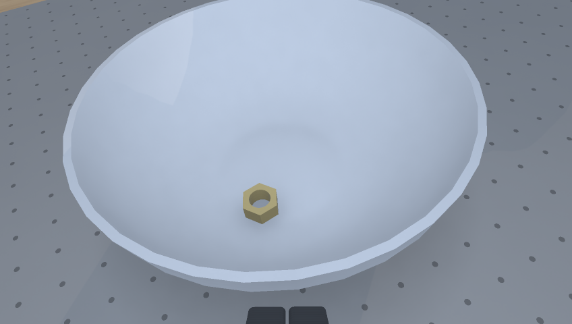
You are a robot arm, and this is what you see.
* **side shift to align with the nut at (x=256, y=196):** Left by 1.5 cm
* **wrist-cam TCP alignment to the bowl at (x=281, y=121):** Left by 0.3 cm, up by 5.5 cm
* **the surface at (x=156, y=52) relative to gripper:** Left by 7.0 cm, up by 9.0 cm, forward by 10.9 cm
